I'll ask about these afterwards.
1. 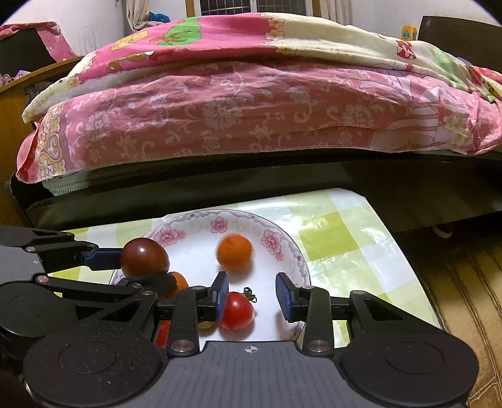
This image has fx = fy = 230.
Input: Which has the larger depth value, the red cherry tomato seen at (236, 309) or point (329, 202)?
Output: point (329, 202)
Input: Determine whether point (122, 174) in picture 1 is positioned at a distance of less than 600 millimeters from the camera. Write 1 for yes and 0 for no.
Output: 1
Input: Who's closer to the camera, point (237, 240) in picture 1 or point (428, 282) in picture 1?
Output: point (237, 240) in picture 1
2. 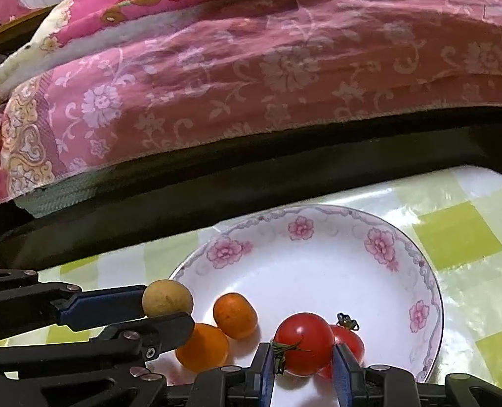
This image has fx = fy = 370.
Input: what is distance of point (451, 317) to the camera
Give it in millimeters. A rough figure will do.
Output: 189
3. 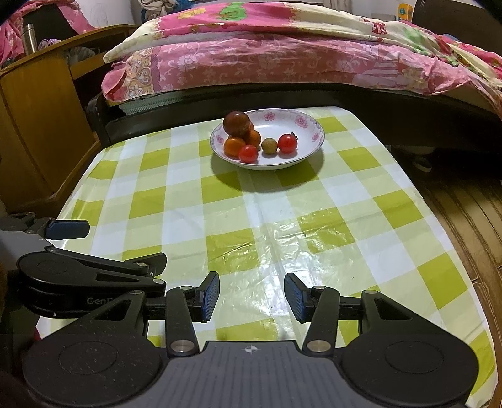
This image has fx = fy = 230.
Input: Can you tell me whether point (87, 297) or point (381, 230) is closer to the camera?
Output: point (87, 297)
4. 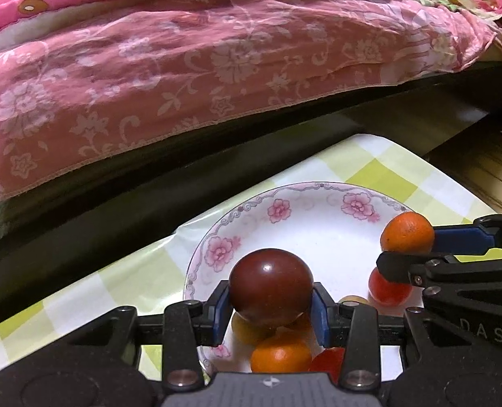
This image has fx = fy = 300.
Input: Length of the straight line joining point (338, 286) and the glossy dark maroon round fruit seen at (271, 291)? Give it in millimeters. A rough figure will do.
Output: 91
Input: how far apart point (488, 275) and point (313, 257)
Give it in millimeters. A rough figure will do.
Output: 135
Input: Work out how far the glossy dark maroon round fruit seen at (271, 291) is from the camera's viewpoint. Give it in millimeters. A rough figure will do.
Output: 122
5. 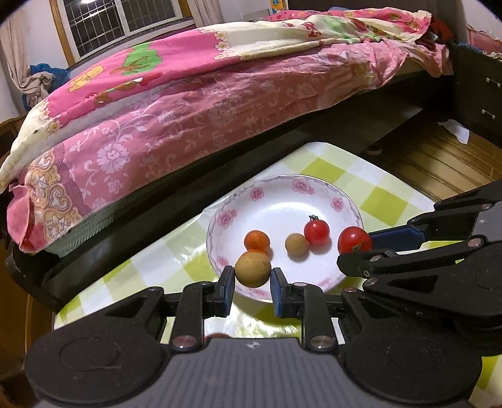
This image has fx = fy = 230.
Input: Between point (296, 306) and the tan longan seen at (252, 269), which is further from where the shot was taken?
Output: tan longan seen at (252, 269)
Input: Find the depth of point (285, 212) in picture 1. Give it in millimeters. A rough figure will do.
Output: 266
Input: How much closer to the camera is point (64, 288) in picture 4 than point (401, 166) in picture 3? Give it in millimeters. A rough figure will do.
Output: 537
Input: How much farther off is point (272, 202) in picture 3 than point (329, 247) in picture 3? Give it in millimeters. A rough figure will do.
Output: 52
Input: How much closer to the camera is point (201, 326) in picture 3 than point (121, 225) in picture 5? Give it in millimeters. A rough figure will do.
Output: 89
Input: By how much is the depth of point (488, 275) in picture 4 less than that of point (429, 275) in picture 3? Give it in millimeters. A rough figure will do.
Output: 111
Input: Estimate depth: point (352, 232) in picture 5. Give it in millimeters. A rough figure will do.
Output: 164
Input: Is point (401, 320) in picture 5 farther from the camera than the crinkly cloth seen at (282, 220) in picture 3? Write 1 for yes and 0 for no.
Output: 0
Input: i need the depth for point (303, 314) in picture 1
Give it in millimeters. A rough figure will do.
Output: 95
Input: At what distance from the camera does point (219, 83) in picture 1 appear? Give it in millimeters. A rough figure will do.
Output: 228
